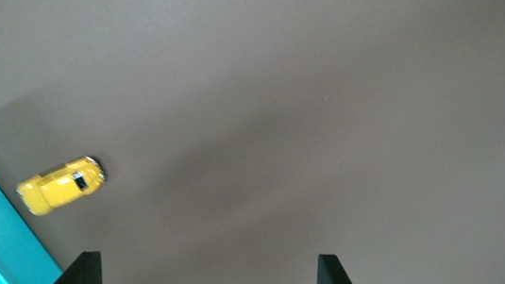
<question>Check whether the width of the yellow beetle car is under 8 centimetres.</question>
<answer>yes</answer>
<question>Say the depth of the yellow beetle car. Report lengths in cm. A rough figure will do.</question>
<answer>approx. 46 centimetres</answer>
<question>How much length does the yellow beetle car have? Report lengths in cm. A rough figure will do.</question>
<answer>approx. 11 centimetres</answer>
